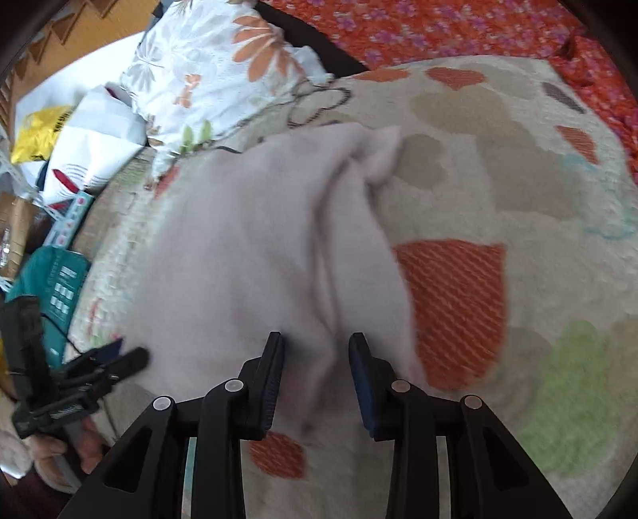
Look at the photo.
quick q: point column 460, row 150 under 11 centimetres from the cam? Write 1 for yes and 0 for no.
=> 0
Depth estimate for point column 295, row 208, please. Answer in centimeters. No need to be exact. Spell it out.
=> Fourteen centimetres
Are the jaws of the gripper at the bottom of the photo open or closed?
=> Open
Could you work out the distance between the garment located at column 247, row 248 and point column 362, row 398? Answer in centimeters. No need to be exact. Spell it out.
=> Ten centimetres
is the garment located at column 247, row 248 more distant from the lens than point column 333, row 438
Write 1 for yes and 0 for no.
=> 1
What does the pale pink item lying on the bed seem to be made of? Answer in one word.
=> Fabric
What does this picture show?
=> A black gripper is held over a bed with a pale pinkish cloth on a patterned cover, with a floral pillow, assorted packages and a second black gripper device held by a hand nearby.
